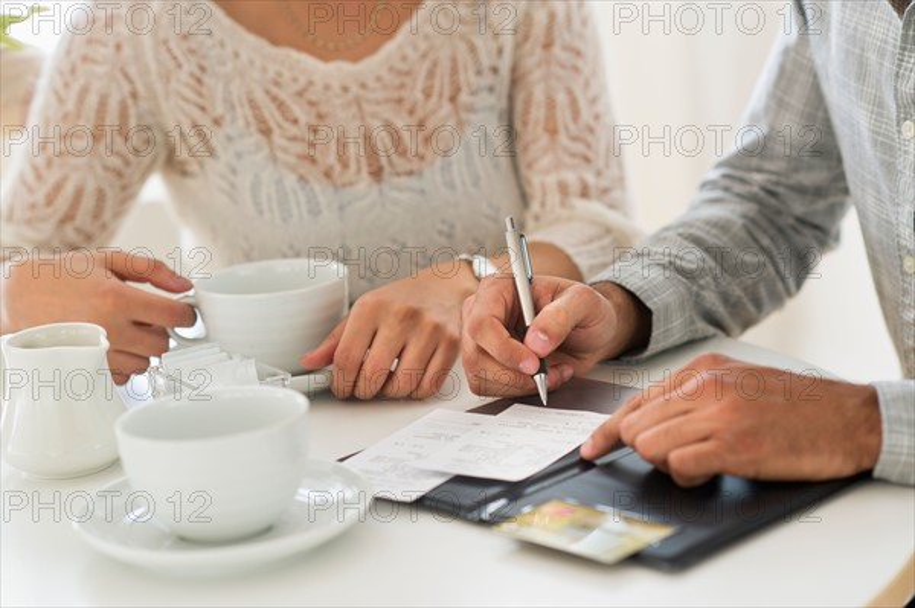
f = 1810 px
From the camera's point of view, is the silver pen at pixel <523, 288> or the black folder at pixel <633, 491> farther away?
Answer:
The silver pen.
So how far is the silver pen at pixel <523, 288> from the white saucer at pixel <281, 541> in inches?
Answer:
11.6 inches.
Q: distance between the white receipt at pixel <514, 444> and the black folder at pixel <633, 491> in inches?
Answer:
3.8 inches.
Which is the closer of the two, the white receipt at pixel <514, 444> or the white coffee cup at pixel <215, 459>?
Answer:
The white coffee cup.
